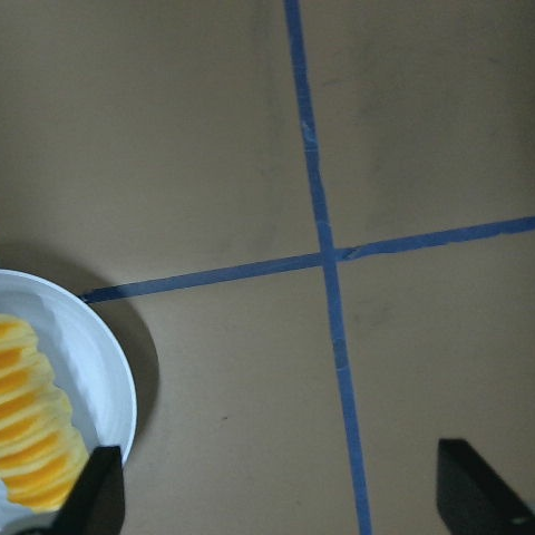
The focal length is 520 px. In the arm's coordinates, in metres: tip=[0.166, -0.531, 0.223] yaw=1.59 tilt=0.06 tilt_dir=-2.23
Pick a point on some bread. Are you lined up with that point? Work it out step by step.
Bread: at (8, 412)
Spot straight below the gripper: (269, 322)
Error right in the picture ≈ -0.179 m
Error up in the picture ≈ -0.051 m
Picture right, in the arm's axes = (cos(yaw), sin(yaw)) = (cos(1.59), sin(1.59)) = (-0.019, 1.000)
Picture up, in the arm's axes = (-sin(yaw), cos(yaw)) = (-1.000, -0.019)
Move = error right × picture right + error up × picture up = -0.179 × (-0.019, 1.000) + (-0.051) × (-1.000, -0.019) = (0.054, -0.178) m
Target = tip + move = (0.166, -0.531) + (0.054, -0.178) = (0.220, -0.709) m
Length of the move = √(0.054² + (-0.178)²) = 0.186 m
Lined up (within 0.02 m)? 0.186 ≥ 0.02, so no
